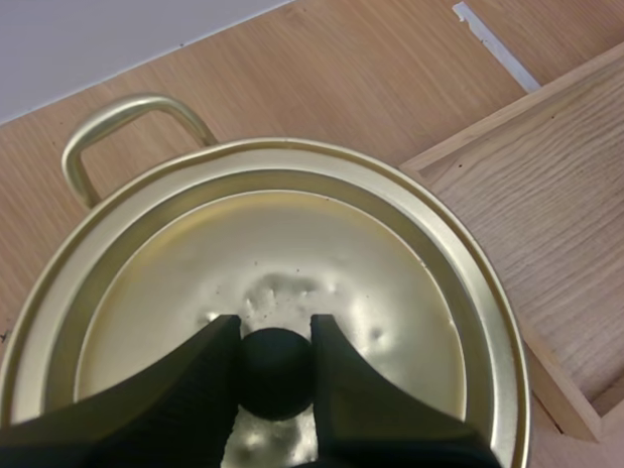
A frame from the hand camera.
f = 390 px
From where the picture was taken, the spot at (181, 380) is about 3.1 in away.
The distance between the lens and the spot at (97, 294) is 5.4 in.
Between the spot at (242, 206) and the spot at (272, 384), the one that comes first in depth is the spot at (272, 384).
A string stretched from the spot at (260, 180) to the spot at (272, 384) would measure 3.0 in.
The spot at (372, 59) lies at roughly 10.3 in from the camera.
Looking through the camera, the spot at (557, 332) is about 8.1 in away.
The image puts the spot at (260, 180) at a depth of 6.0 in.
